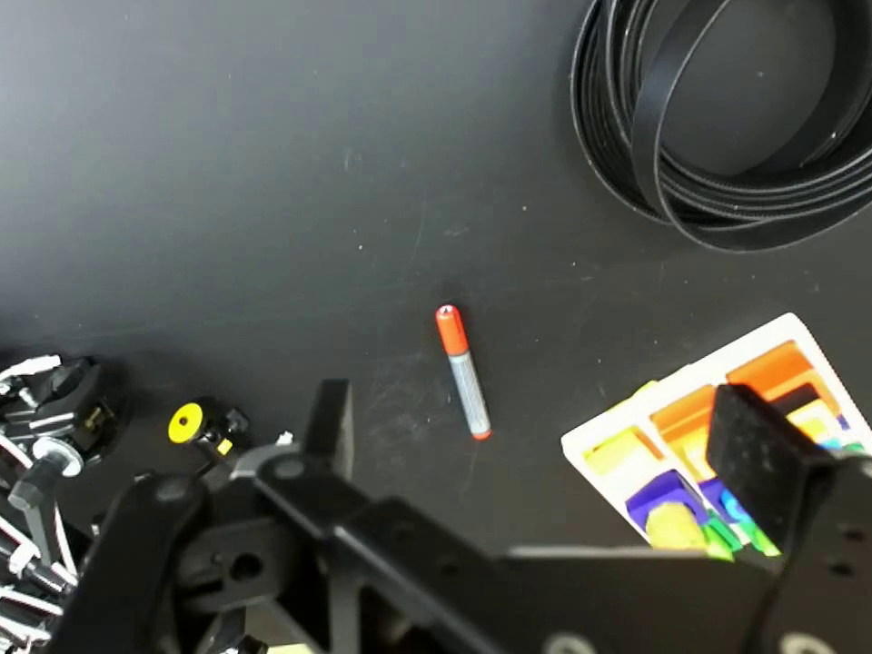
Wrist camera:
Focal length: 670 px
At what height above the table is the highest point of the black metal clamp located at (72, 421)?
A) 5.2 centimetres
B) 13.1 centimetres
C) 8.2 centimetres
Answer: B
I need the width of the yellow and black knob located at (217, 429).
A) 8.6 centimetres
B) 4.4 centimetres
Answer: B
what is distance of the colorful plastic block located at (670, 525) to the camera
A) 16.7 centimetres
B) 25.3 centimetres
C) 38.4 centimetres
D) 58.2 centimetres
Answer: D
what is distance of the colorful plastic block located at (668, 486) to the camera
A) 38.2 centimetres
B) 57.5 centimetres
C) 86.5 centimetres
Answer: B
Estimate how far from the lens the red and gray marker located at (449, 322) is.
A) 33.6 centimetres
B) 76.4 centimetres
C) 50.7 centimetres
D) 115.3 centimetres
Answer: C
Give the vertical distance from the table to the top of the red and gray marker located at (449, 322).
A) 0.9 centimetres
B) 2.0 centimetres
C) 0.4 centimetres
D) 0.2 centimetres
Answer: B
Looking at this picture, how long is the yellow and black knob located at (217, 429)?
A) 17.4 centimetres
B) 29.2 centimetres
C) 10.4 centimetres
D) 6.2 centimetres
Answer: D
